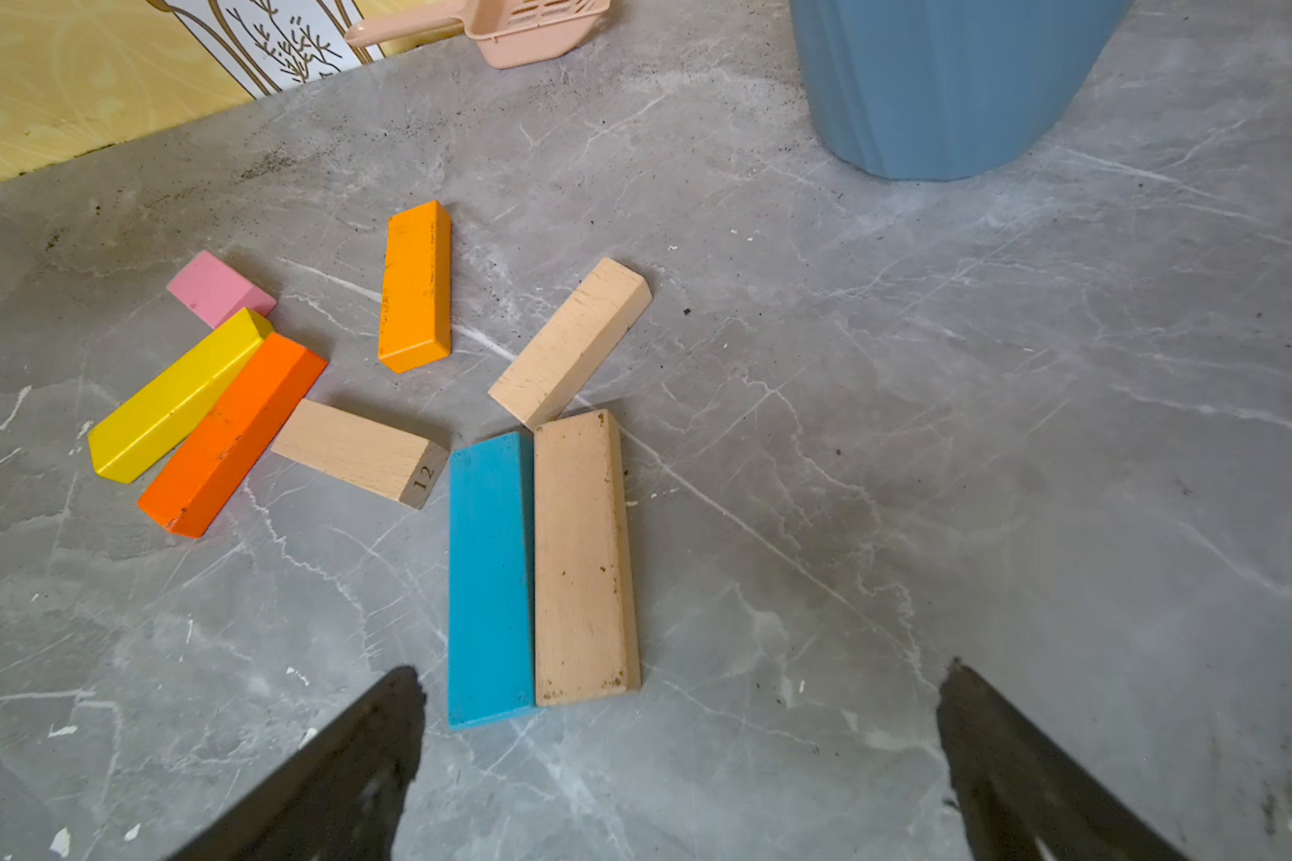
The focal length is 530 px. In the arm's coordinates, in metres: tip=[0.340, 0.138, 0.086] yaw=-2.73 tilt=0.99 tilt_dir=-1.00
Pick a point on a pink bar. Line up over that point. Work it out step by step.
Pink bar: at (215, 291)
Spot straight below the gripper: (730, 703)
Offset right in the picture: about -0.276 m
Offset up in the picture: about 0.186 m
Picture right, in the arm's axes = (cos(yaw), sin(yaw)) = (cos(-2.73), sin(-2.73)) = (-0.916, -0.400)
Picture up, in the arm's axes = (-sin(yaw), cos(yaw)) = (0.400, -0.916)
Move = offset right * picture right + offset up * picture up = -0.276 * (-0.916, -0.400) + 0.186 * (0.400, -0.916) = (0.327, -0.060) m
Target = tip + move = (0.340, 0.138) + (0.327, -0.060) = (0.667, 0.078) m
Distance to move = sqrt(0.327^2 + (-0.060)^2) = 0.332 m
Lined up before moving (within 0.02 m)? 0.332 >= 0.02, so no
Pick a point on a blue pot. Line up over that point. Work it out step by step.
Blue pot: at (953, 20)
Spot straight below the gripper: (730, 703)
Offset right in the picture: about 0.086 m
Offset up in the picture: about 0.171 m
Picture right, in the arm's axes = (cos(yaw), sin(yaw)) = (cos(-2.73), sin(-2.73)) = (-0.916, -0.400)
Picture up, in the arm's axes = (-sin(yaw), cos(yaw)) = (0.400, -0.916)
Move = offset right * picture right + offset up * picture up = 0.086 * (-0.916, -0.400) + 0.171 * (0.400, -0.916) = (-0.010, -0.191) m
Target = tip + move = (0.340, 0.138) + (-0.010, -0.191) = (0.330, -0.053) m
Distance to move = sqrt((-0.010)^2 + (-0.191)^2) = 0.191 m
Lined up before moving (within 0.02 m)? 0.191 >= 0.02, so no
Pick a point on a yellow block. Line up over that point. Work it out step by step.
Yellow block: at (136, 435)
Spot straight below the gripper: (730, 703)
Offset right in the picture: about -0.274 m
Offset up in the picture: about 0.102 m
Picture right, in the arm's axes = (cos(yaw), sin(yaw)) = (cos(-2.73), sin(-2.73)) = (-0.916, -0.400)
Picture up, in the arm's axes = (-sin(yaw), cos(yaw)) = (0.400, -0.916)
Move = offset right * picture right + offset up * picture up = -0.274 * (-0.916, -0.400) + 0.102 * (0.400, -0.916) = (0.292, 0.016) m
Target = tip + move = (0.340, 0.138) + (0.292, 0.016) = (0.632, 0.154) m
Distance to move = sqrt(0.292^2 + 0.016^2) = 0.292 m
Lined up before moving (within 0.02 m)? 0.292 >= 0.02, so no
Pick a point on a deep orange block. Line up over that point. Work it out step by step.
Deep orange block: at (205, 472)
Spot straight below the gripper: (730, 703)
Offset right in the picture: about -0.222 m
Offset up in the picture: about 0.081 m
Picture right, in the arm's axes = (cos(yaw), sin(yaw)) = (cos(-2.73), sin(-2.73)) = (-0.916, -0.400)
Picture up, in the arm's axes = (-sin(yaw), cos(yaw)) = (0.400, -0.916)
Move = offset right * picture right + offset up * picture up = -0.222 * (-0.916, -0.400) + 0.081 * (0.400, -0.916) = (0.236, 0.015) m
Target = tip + move = (0.340, 0.138) + (0.236, 0.015) = (0.576, 0.153) m
Distance to move = sqrt(0.236^2 + 0.015^2) = 0.236 m
Lined up before moving (within 0.02 m)? 0.236 >= 0.02, so no
